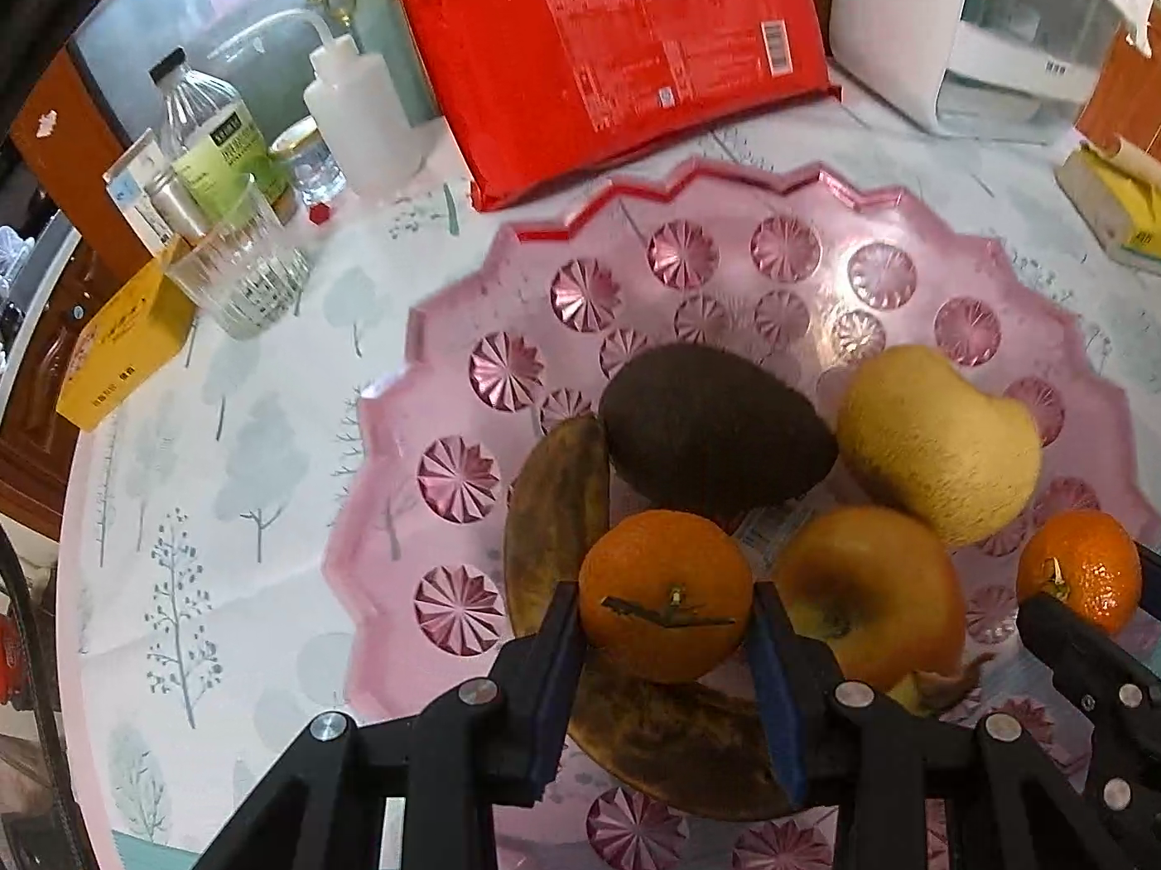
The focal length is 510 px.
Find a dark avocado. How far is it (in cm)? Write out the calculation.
Pixel: (704, 433)
Edges: (615, 377), (799, 494)
Apparent size = √((799 − 615)² + (494 − 377)²) = 218 px
Real size ≈ 7.2 cm
Depth = focal length × real size / apparent size = 510 × 7.2 / 218 = 16.8 cm
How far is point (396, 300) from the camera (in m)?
0.249
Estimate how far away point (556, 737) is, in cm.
7.8
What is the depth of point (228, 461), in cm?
21.5
